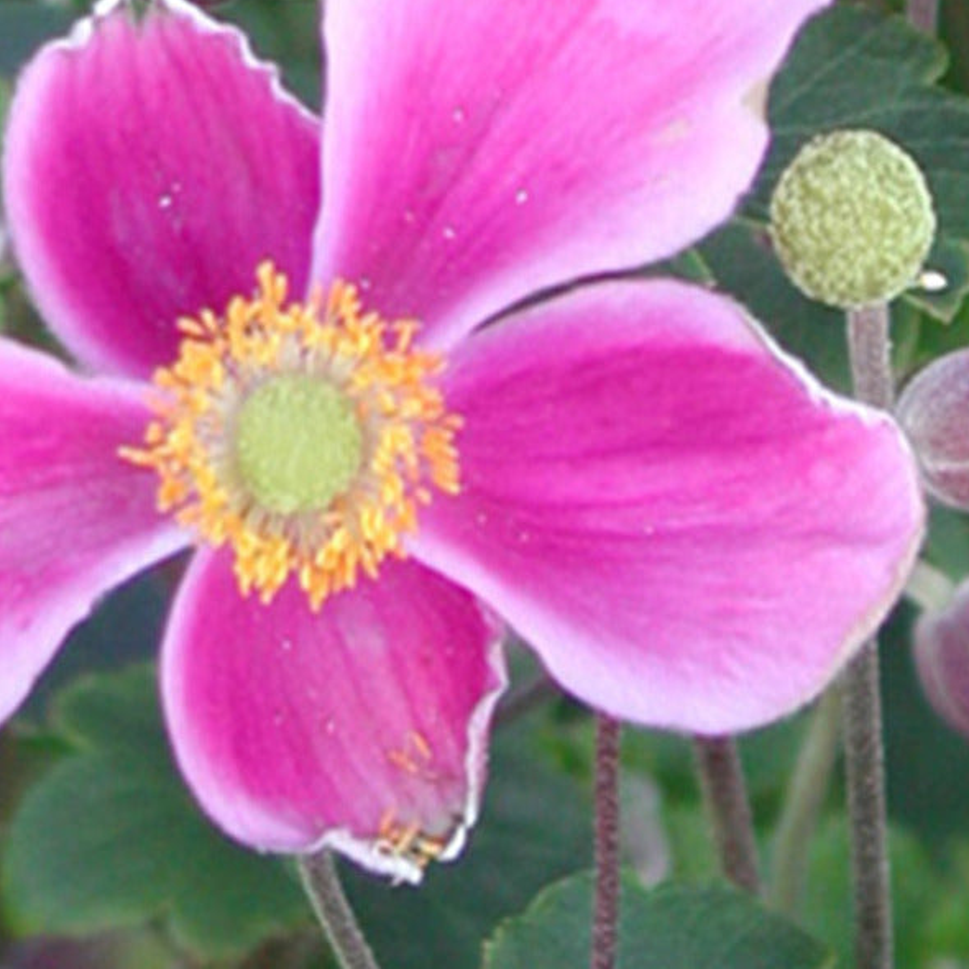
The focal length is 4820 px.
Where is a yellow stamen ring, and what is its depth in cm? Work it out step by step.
Pixel: (304, 394)
Endpoints: (212, 312), (380, 569)
Size in pixels = sqrt((380 - 212)**2 + (569 - 312)**2) = 307 px
Real size ~ 1.7 cm
Distance = focal length * real size / size in pixels = 4820 * 1.7 / 307 = 26.7 cm
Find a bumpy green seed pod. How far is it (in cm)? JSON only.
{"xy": [853, 219], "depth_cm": 24.1}
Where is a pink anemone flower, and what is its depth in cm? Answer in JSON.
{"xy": [317, 378], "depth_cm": 26.3}
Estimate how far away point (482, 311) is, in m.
0.260
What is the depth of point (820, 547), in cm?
24.6
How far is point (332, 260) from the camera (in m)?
0.261
